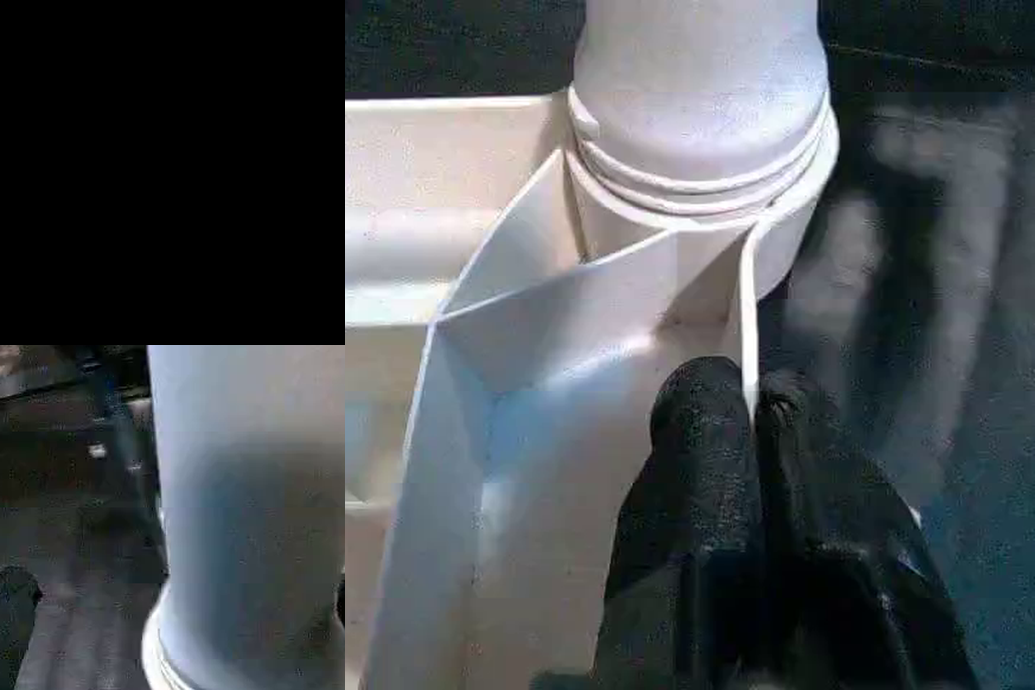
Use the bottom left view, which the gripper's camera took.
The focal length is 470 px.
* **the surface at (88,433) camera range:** 31.1 cm.
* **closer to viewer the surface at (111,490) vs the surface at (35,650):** The surface at (35,650).
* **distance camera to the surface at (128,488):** 27.1 cm.
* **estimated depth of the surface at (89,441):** 30.5 cm.
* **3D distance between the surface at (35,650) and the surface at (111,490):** 10.5 cm.
